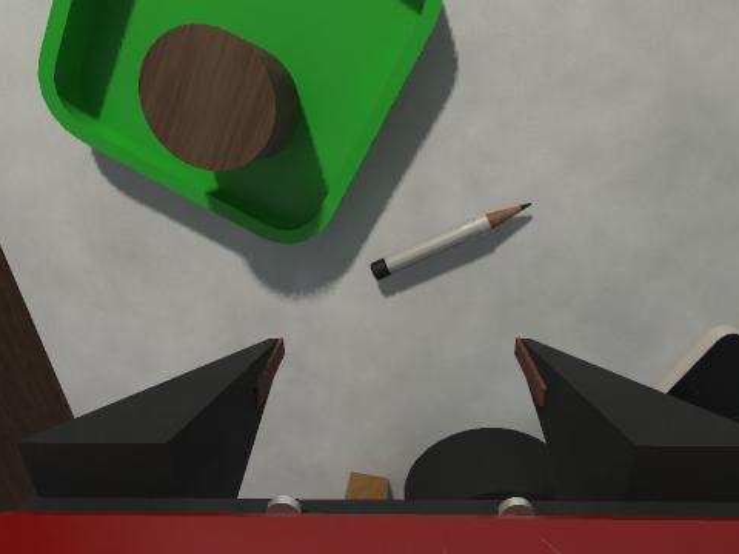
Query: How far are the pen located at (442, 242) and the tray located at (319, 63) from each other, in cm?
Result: The direct distance between the pen located at (442, 242) and the tray located at (319, 63) works out to 10.0cm.
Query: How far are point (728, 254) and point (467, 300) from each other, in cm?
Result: The direct distance between point (728, 254) and point (467, 300) works out to 13.7cm.
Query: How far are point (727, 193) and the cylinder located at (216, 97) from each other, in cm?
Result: The direct distance between point (727, 193) and the cylinder located at (216, 97) works out to 23.9cm.
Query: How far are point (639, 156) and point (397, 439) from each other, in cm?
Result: The direct distance between point (639, 156) and point (397, 439) works out to 20.8cm.
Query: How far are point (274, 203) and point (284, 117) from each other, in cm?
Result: The direct distance between point (274, 203) and point (284, 117) works out to 5.2cm.
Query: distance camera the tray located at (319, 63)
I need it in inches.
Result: The range from the camera to the tray located at (319, 63) is 7.5in.
